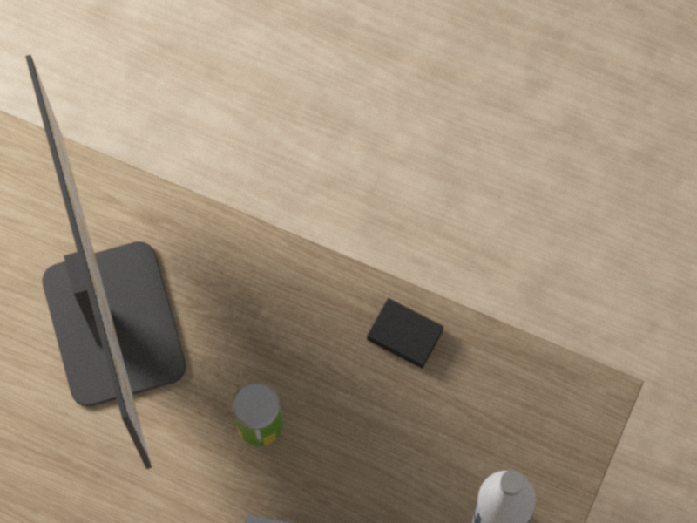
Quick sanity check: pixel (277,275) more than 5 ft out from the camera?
Yes
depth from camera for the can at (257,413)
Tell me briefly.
The depth is 10.1 ft.
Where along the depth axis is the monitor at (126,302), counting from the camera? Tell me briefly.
Approximately 10.6 ft.
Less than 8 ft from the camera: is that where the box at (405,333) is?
No
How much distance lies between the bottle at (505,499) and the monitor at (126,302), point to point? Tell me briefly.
It's about 2.2 ft.
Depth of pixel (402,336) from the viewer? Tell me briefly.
Somewhere near 10.5 ft.
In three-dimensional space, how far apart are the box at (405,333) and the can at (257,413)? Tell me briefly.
Straight line: 0.9 ft.
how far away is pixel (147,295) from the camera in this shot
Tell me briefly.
The depth is 10.6 ft.
